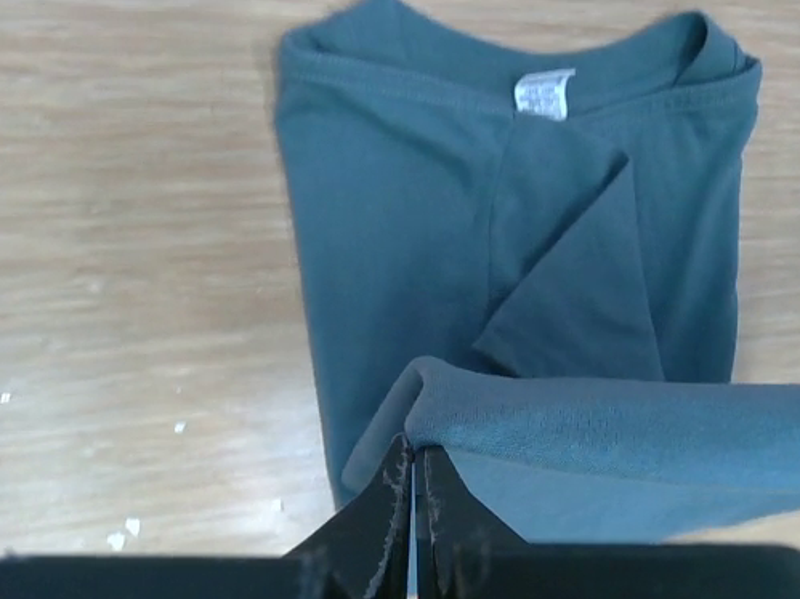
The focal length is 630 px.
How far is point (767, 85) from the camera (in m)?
0.342
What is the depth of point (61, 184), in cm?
25.9
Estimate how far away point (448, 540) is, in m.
0.085
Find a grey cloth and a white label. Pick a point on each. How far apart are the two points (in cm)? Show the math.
Grey cloth: at (545, 255), depth ≈ 31.5 cm
White label: at (542, 88), depth ≈ 30.2 cm
Gap across the image ≈ 7.9 cm
Depth gap = 31.5 - 30.2 = 1.3 cm
Straight-line distance = √(gap across the image² + depth gap²) = √(7.9² + 1.3²) = 8.0 cm
